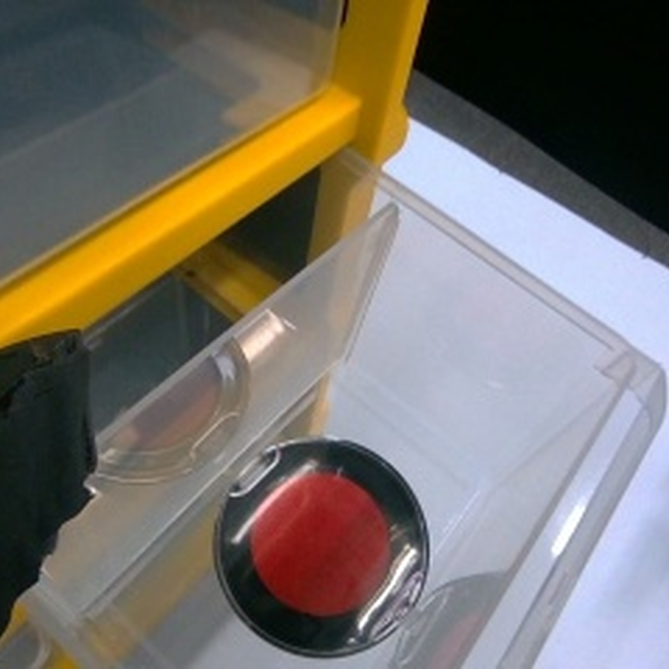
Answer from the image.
Does the red disc measure under 70 millimetres across?
yes
Starting at the red disc in the picture, would you move down or up to reach the organiser at pixel x=416, y=352?
up
